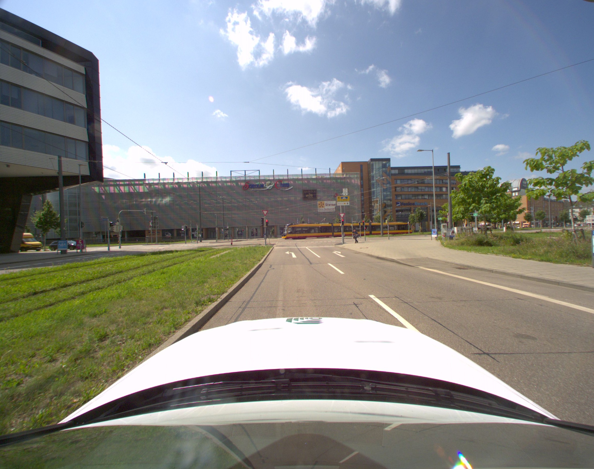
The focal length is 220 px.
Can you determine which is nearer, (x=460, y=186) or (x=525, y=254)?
(x=525, y=254)

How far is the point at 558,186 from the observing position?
10.9 meters

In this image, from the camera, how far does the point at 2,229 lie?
2426 centimetres

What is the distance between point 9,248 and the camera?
957 inches

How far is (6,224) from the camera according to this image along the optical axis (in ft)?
80.2

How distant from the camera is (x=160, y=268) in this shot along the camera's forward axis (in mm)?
9950

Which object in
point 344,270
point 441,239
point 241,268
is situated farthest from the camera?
point 441,239

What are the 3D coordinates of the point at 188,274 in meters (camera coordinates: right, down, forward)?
(-3.97, 1.45, 7.83)

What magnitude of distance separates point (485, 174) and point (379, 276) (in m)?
14.9

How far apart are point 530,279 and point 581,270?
1.81 m

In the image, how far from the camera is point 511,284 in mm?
6202

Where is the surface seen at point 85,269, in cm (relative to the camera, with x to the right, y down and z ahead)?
(-1025, 169, 1056)

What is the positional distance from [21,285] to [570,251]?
19.4 meters

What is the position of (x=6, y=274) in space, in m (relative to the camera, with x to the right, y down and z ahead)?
(-13.91, 1.92, 10.47)

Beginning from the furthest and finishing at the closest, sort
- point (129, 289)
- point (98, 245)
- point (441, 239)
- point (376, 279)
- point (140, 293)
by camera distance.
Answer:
point (98, 245) > point (441, 239) > point (376, 279) > point (129, 289) > point (140, 293)

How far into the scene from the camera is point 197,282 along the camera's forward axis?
6409 mm

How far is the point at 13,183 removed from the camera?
2427cm

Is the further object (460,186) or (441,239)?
(441,239)

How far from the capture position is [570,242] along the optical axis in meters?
8.95

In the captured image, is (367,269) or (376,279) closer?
(376,279)

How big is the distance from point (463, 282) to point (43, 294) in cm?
1147

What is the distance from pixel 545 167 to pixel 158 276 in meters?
17.7

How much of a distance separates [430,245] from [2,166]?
127ft
